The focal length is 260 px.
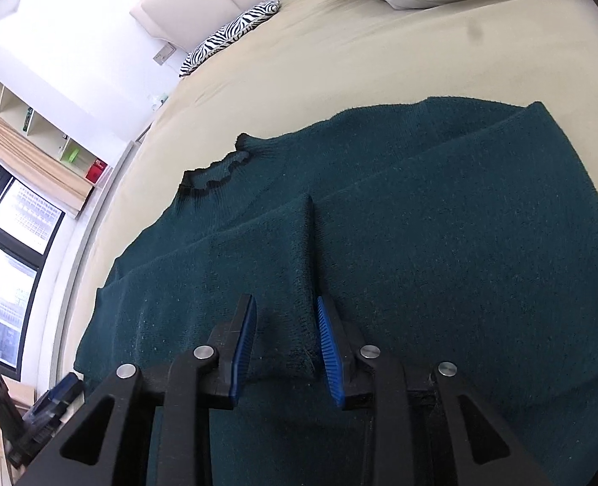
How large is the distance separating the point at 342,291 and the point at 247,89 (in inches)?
14.07

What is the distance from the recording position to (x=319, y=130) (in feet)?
0.596

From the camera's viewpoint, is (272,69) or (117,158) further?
(117,158)

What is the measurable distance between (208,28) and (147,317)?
156.8 centimetres

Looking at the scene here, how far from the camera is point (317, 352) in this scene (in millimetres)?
111

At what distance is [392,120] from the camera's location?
0.148 m

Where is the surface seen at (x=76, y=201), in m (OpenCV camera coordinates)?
(-1.971, -0.371, 1.674)

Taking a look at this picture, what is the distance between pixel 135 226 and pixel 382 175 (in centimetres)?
36.0

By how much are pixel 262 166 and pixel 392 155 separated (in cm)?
10.8

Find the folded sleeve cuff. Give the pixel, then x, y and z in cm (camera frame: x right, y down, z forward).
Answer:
[286,285], at (-0.6, 2.2, 13.5)

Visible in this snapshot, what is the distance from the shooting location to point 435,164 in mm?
121

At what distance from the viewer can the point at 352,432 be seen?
0.290 ft

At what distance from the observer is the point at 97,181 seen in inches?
66.41

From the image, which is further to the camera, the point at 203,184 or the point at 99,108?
the point at 99,108

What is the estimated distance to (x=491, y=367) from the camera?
7.1cm

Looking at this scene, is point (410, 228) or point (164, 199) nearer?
point (410, 228)

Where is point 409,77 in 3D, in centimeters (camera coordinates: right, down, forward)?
(9.1, -13.3, 16.6)

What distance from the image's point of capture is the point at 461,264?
0.313 ft
